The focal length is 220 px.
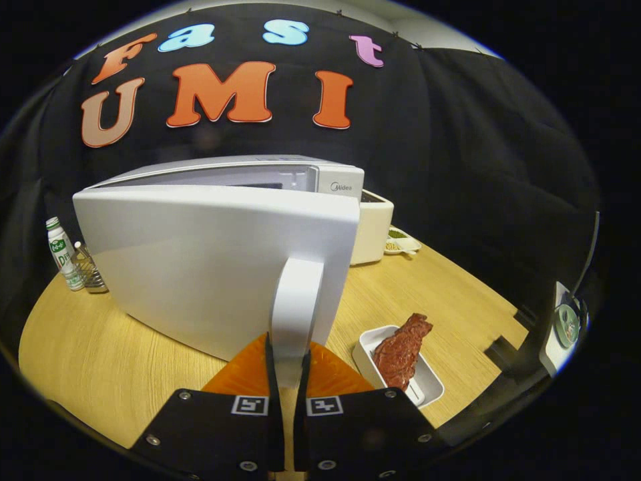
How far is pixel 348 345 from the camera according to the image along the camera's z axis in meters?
0.279

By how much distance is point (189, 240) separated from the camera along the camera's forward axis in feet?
0.412

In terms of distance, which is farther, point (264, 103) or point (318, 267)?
point (264, 103)

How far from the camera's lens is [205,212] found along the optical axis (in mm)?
114

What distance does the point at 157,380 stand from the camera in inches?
6.27

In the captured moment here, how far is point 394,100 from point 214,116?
0.726 m

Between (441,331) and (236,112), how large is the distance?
835 mm

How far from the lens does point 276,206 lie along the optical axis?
4.33 inches

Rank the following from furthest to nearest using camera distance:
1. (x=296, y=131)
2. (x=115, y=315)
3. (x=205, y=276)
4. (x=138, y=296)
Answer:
1. (x=296, y=131)
2. (x=115, y=315)
3. (x=138, y=296)
4. (x=205, y=276)

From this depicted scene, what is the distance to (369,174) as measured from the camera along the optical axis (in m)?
0.849

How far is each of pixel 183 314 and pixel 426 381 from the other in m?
0.296

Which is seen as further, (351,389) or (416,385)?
(416,385)

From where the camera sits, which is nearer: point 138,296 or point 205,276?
point 205,276

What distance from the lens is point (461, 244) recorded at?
90.2cm

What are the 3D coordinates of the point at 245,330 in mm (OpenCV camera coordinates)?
(-62, 88, 164)

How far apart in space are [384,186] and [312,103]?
0.486 meters

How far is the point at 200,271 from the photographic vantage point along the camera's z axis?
0.451ft

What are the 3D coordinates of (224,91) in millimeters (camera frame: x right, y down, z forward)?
(-275, -562, 491)

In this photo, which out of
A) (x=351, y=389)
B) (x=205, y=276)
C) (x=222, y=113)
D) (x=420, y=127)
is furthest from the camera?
(x=420, y=127)

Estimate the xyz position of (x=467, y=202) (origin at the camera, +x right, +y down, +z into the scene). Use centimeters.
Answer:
(69.4, -20.5, 83.5)

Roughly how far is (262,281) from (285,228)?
0.046 meters

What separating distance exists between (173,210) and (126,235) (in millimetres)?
76

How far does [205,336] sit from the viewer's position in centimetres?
18.8
